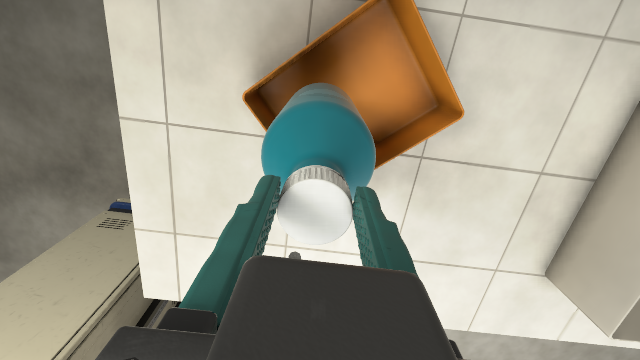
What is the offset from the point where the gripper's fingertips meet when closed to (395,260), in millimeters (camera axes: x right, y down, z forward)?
(29, 21, -64)

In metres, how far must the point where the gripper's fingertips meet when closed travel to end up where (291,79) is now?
0.331

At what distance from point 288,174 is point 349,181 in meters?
0.046

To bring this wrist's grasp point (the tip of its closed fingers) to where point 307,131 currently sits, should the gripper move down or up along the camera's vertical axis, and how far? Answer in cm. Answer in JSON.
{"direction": "up", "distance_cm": 4.4}

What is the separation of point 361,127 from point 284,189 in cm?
9.6

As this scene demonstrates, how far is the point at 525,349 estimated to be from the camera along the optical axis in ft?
4.716

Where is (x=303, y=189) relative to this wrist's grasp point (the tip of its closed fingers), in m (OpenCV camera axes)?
(-0.007, -0.003, -0.011)

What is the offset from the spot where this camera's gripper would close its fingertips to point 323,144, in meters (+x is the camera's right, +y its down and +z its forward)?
(0.004, -0.034, 0.036)

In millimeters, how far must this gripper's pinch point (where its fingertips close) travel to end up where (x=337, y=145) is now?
53

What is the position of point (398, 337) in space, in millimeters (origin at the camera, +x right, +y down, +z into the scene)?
(10, 21, 37)

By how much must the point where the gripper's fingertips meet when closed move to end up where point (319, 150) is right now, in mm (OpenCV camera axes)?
(1, -29, 33)

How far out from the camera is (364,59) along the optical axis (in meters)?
0.440

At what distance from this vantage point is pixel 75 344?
0.527 meters

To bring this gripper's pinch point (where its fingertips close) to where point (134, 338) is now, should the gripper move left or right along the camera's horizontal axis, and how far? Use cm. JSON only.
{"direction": "left", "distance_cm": 3.4}

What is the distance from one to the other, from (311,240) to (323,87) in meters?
0.206

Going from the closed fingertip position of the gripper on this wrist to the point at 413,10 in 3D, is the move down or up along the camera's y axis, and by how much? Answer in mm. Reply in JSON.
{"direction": "up", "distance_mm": 212}

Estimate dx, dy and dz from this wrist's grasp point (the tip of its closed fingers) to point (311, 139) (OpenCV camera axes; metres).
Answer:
(-0.004, -0.037, 0.038)

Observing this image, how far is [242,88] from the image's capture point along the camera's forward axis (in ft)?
1.508

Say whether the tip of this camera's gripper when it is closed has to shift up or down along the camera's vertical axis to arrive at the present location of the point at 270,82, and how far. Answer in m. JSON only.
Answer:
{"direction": "up", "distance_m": 0.162}

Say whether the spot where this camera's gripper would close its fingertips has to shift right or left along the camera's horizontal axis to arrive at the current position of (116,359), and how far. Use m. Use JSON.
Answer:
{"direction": "left", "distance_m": 0.035}
